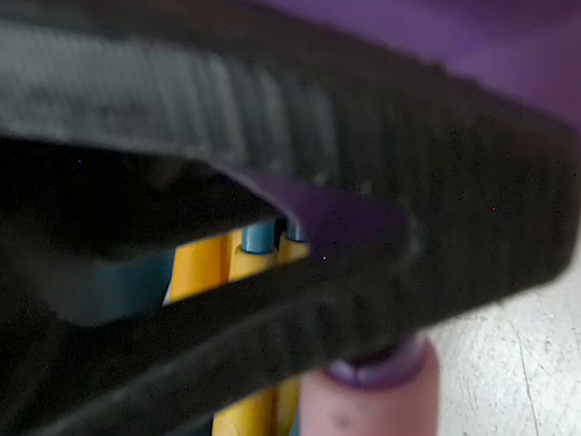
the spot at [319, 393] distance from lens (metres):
0.077
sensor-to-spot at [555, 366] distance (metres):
0.199
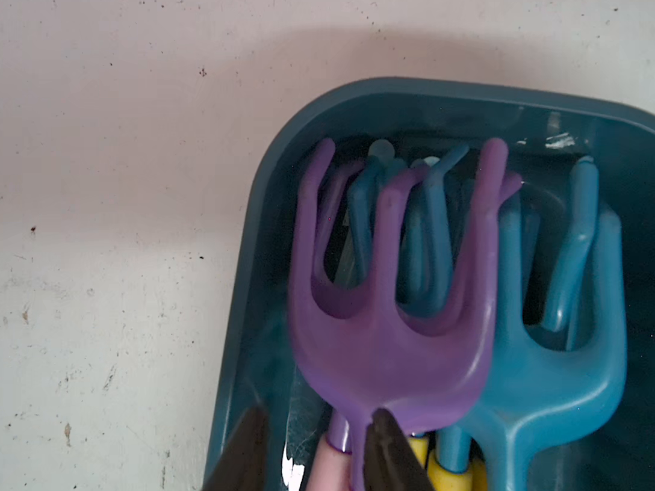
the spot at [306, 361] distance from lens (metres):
0.151
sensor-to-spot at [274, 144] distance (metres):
0.140
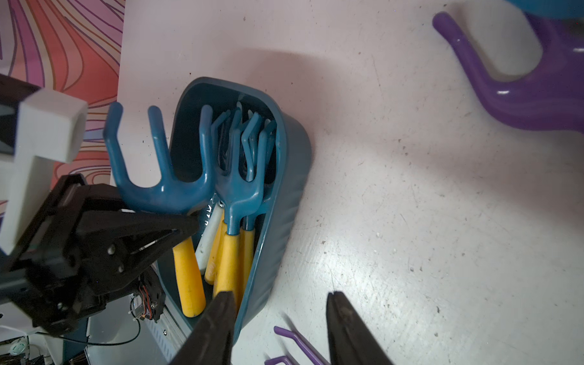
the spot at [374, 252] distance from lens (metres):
0.189
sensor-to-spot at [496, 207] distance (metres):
0.145
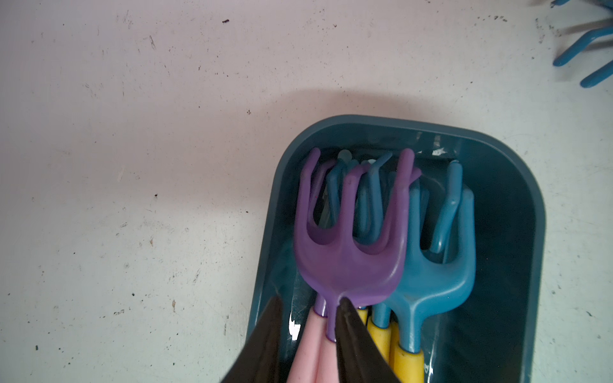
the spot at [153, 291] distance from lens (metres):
0.213
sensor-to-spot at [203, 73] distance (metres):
0.222
